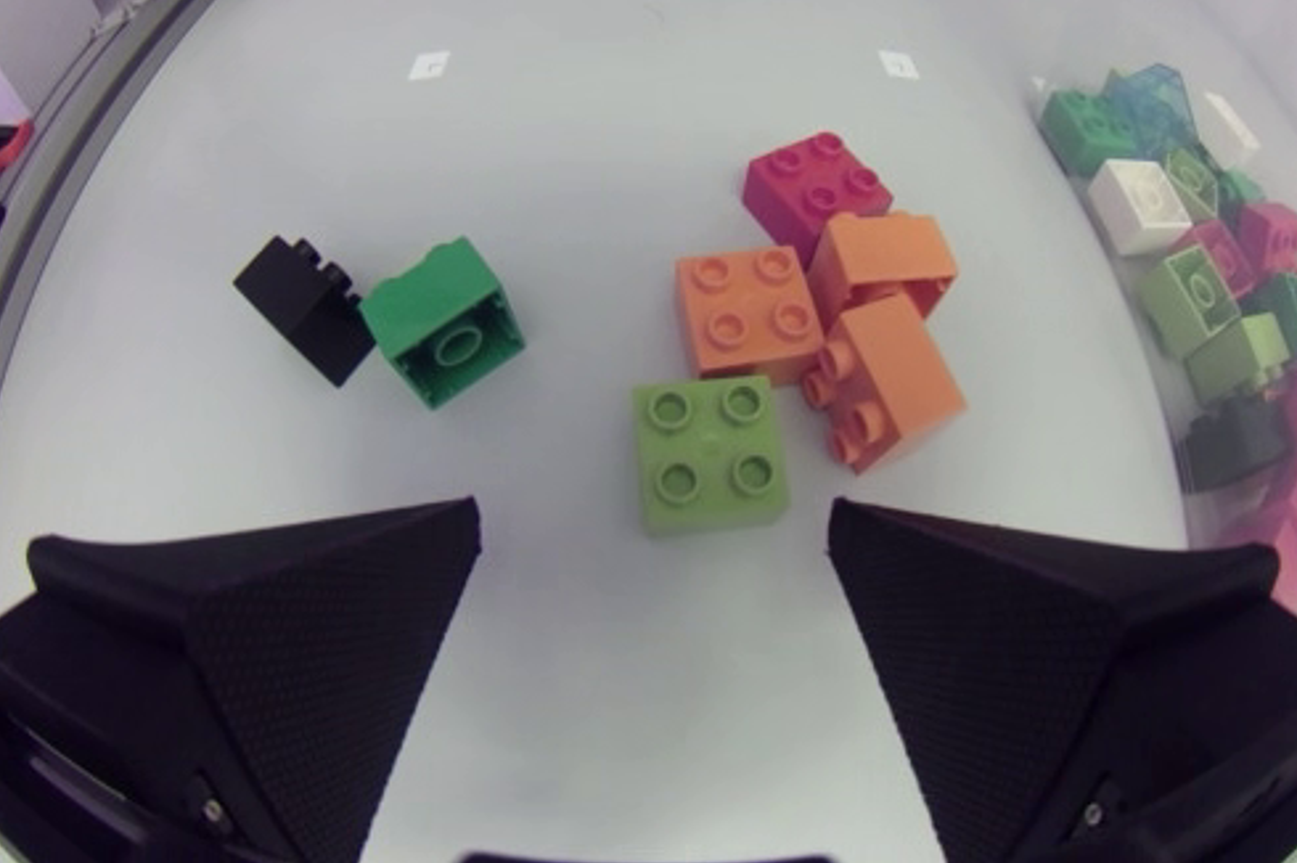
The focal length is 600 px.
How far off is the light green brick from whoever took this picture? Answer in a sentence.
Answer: It's 12.9 centimeters away.
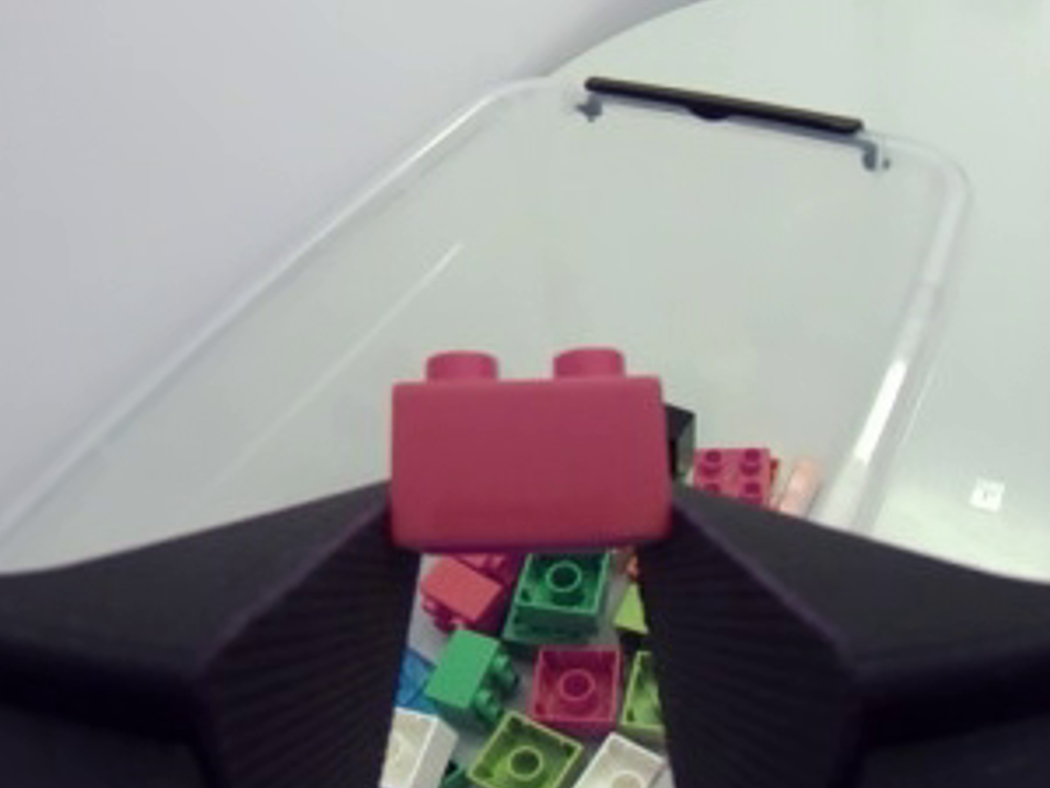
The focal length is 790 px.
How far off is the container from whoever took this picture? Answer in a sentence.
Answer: It's 30.8 centimeters away.
